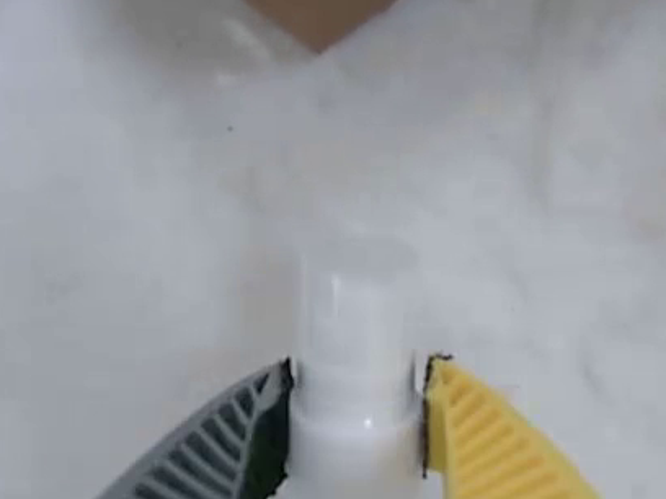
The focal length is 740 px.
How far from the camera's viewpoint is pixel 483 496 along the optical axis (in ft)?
0.318

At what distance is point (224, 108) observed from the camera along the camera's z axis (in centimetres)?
17.0

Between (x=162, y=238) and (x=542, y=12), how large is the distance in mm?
97

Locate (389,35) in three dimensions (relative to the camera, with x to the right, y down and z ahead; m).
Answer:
(0.012, -0.046, 0.158)

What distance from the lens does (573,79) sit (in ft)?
0.475

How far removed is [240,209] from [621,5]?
0.089m

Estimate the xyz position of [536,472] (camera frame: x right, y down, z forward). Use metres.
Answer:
(0.028, 0.031, 0.100)

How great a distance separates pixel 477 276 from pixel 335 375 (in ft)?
0.142

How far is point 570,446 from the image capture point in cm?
14.1

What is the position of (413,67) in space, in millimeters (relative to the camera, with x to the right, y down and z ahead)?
(17, -38, 156)

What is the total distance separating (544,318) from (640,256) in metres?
0.022

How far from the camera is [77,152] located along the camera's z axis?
18.2 cm

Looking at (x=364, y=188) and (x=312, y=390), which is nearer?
(x=312, y=390)

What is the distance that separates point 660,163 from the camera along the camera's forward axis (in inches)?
5.45

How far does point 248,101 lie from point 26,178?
2.41 inches

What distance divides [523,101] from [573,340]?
0.160 ft

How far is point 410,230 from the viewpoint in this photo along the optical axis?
0.154m

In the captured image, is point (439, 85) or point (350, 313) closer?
point (350, 313)

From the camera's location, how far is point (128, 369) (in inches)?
6.87

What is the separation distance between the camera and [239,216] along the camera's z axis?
16.7 centimetres

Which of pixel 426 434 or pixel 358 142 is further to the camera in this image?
pixel 358 142
